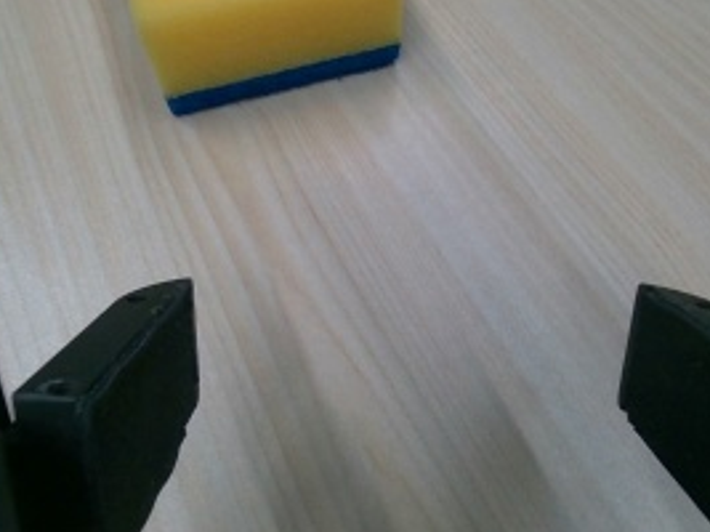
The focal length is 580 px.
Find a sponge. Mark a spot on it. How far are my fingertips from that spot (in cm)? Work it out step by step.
Where the fingertips would meet: pixel (398, 302), depth ~ 11.2 cm
Sponge: pixel (264, 22), depth ~ 14.6 cm
Forward = object depth - fingertip depth = 14.6 - 11.2 = 3.4 cm
Right of the fingertips ~ -3.1 cm
Down from the fingertips ~ -6.9 cm
Straight-line distance = sqrt(forward**2 + right**2 + down**2) = sqrt(3.4**2 + (-3.1)**2 + (-6.9)**2) = 8.3 cm
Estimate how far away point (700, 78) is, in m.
0.169
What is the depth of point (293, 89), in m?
0.168
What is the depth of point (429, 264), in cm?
14.4
